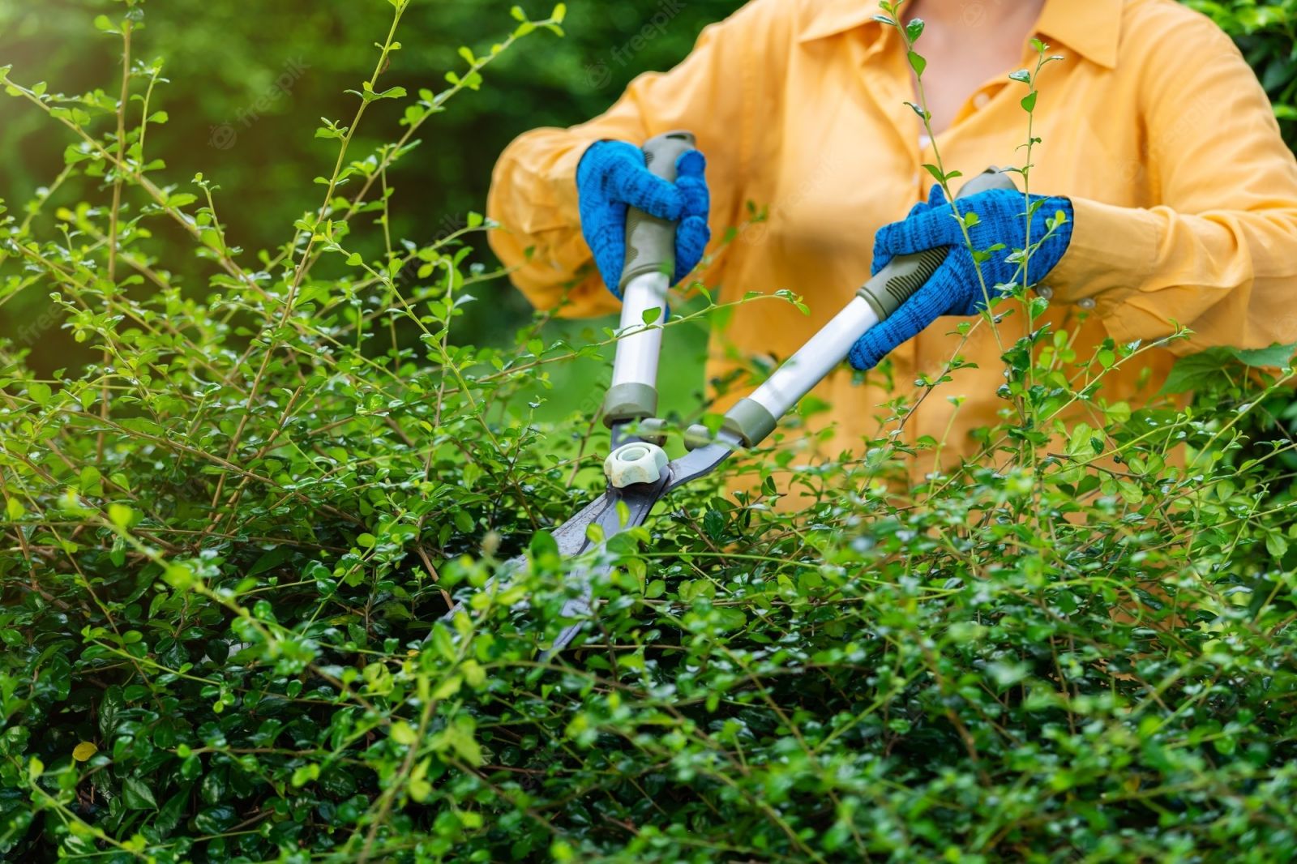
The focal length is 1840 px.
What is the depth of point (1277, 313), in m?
1.282
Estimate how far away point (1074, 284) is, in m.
1.234
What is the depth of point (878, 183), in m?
1.384
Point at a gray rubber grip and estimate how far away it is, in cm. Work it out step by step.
Location: (648, 227)
Endpoints: (619, 293), (672, 133)
Size in pixels = sqrt((672 - 619)^2 + (293 - 133)^2) = 169 px
Physical size: about 11.7 cm
Depth = focal length * physical size / size in pixels = 1840 * 11.7 / 169 = 127.4 cm
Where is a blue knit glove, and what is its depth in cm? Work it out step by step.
Location: (960, 263)
Endpoints: (849, 356), (1056, 198)
Size in pixels = sqrt((1056 - 849)^2 + (356 - 198)^2) = 260 px
Physical size: about 16.7 cm
Depth = focal length * physical size / size in pixels = 1840 * 16.7 / 260 = 118.2 cm
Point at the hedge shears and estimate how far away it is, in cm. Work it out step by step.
Location: (641, 384)
Endpoints: (447, 618), (987, 170)
Size in pixels = sqrt((987 - 447)^2 + (618 - 170)^2) = 702 px
Physical size: about 41.9 cm
Depth = focal length * physical size / size in pixels = 1840 * 41.9 / 702 = 109.8 cm
